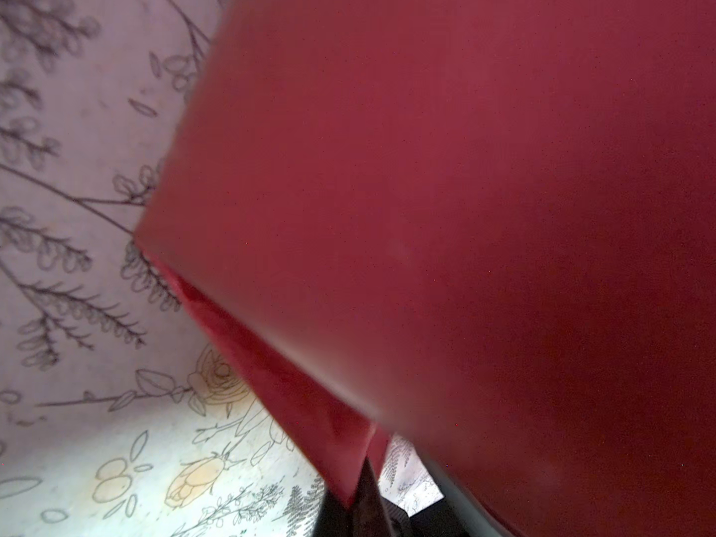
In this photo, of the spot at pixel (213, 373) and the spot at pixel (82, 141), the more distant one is the spot at pixel (213, 373).
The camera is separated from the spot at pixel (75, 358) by 7.1 cm.
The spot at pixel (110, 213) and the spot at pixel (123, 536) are 9.0 cm apart.
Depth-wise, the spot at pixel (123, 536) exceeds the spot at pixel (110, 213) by 2.6 cm.
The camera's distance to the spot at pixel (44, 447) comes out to 7.2 cm.
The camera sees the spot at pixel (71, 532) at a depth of 8.3 cm.
